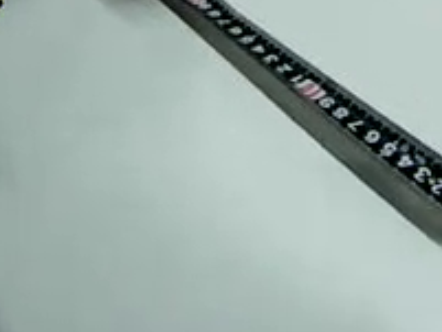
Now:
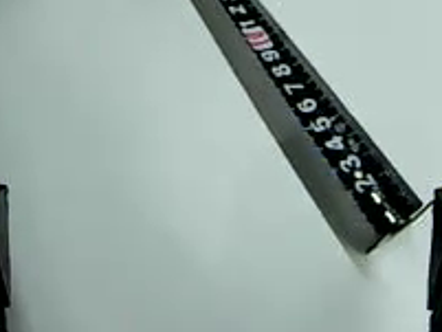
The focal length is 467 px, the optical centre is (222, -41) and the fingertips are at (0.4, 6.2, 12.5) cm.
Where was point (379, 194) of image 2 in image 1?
out of view
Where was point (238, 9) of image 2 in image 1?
[284, 68]
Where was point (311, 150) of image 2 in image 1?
[386, 172]
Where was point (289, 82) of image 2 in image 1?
[351, 121]
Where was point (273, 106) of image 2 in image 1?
[342, 144]
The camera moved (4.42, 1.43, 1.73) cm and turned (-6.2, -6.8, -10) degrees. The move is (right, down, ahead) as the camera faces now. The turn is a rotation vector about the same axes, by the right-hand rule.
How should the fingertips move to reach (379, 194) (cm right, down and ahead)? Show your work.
In image 1: out of view, so can't triangulate
Depth by eye ~ 14.3 cm
Right of the camera ~ 5.5 cm
Down from the camera ~ 8.3 cm
From the fingertips = (right, down, depth) - fingertips = (5.5, 8.3, 14.3) - (0.4, 6.2, 12.5) = (5.1, 2.1, 1.8) cm
Between the fingers? no
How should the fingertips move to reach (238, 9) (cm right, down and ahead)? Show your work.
In image 1: (284, 68)
Lens distortion: small
With the camera's turn undone = (284, 68) rotated by (6.2, 6.8, 10) degrees = (324, 32)
Parallax in x = 324 - 238 = 86 px
Pixels from centre = 324 - 222 = 102 px
Depth = (focal length * move right - pixels from centre * move ahead) / parallax = (467 * 4.42 - 102 * 1.73) / 86 = (2064.14 - 176.46) / 86 = 1887.68 / 86 = 21.9 cm
Right of the camera = (x - centre x) * depth / focal length = (238 - 222) * 21.9 / 467 = 0.8 cm
Down from the camera = (y - centre y) * depth / focal length = (9 - (-41)) * 21.9 / 467 = 2.3 cm
From the fingertips = (right, down, depth) - fingertips = (0.8, 2.3, 21.9) - (0.4, 6.2, 12.5) = (0.4, -3.9, 9.4) cm
Between the fingers? no
